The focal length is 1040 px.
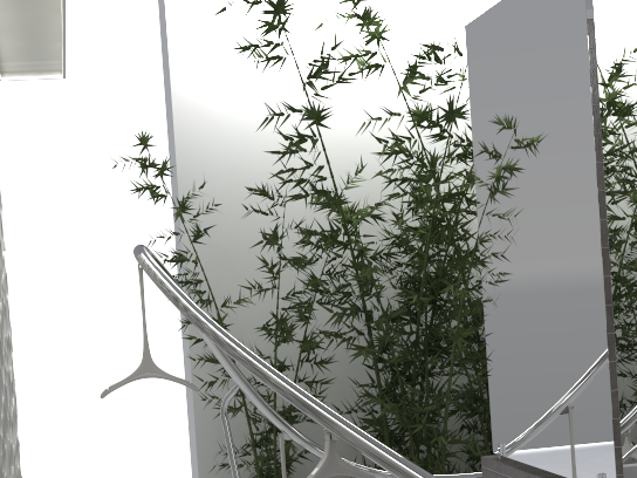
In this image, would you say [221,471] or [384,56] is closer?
[221,471]

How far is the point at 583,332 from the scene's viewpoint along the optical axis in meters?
3.99

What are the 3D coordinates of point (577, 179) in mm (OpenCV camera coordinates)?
(956, -215, 3986)

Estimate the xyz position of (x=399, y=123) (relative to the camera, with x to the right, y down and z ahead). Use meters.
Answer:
(0.56, -0.79, 7.36)

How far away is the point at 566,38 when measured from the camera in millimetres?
4031

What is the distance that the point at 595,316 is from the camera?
3900 millimetres

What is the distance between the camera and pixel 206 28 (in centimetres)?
770

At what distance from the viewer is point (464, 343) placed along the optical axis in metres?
7.38

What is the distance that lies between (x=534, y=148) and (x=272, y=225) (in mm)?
3615

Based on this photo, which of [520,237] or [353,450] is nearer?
[520,237]

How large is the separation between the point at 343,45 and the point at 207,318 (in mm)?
4714

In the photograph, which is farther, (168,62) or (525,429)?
(168,62)

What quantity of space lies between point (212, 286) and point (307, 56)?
6.07ft

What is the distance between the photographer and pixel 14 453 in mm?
5046

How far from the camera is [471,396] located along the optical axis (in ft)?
23.4

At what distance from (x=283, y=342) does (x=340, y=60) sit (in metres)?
2.23

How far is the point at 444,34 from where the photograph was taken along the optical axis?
26.7ft

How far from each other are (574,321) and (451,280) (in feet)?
11.7

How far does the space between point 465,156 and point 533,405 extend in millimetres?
2859

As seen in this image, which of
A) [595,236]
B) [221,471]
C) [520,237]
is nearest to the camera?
[595,236]

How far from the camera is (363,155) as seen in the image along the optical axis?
7918mm

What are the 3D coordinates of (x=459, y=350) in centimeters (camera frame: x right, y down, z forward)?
(91, 73, 685)

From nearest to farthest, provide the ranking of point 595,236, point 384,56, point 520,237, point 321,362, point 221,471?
point 595,236 < point 520,237 < point 321,362 < point 221,471 < point 384,56
